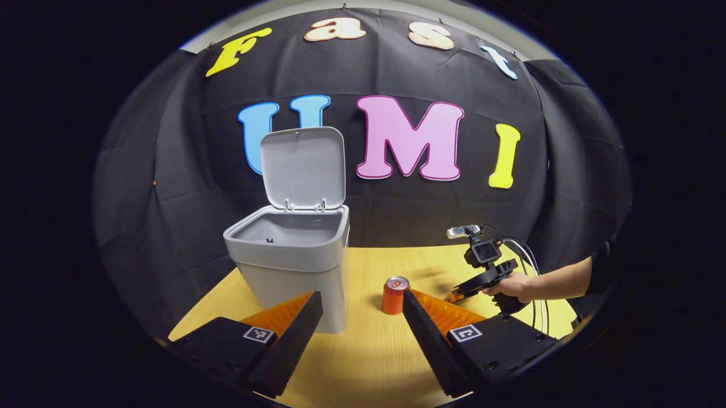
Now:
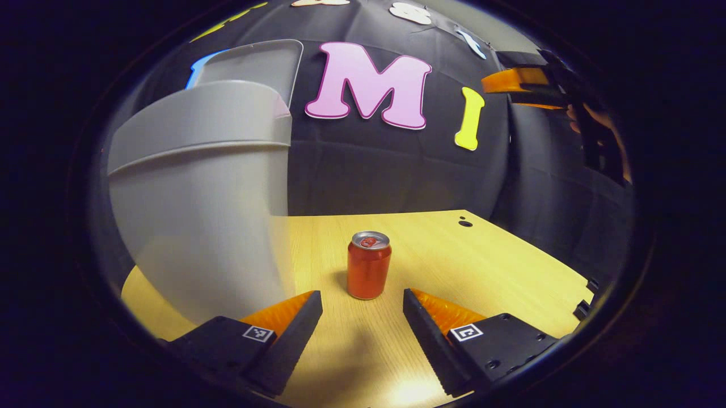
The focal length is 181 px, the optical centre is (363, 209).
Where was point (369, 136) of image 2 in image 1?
[411, 189]
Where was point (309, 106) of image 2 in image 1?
[360, 169]
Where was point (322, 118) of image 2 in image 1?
[371, 178]
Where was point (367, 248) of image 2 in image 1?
[394, 288]
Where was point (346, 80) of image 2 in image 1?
[386, 141]
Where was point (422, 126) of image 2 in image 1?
[456, 176]
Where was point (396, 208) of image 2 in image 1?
[435, 242]
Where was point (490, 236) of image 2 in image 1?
hidden
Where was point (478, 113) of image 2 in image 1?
[514, 149]
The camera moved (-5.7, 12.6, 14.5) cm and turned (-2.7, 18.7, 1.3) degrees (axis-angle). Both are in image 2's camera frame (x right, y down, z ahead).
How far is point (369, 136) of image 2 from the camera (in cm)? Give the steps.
Same point in image 1: (411, 189)
Lens distortion: too large to triangulate
Estimated depth ≈ 47.5 cm
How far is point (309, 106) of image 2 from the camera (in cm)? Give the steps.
Same point in image 1: (360, 169)
Lens distortion: too large to triangulate
Estimated depth ≈ 38.2 cm
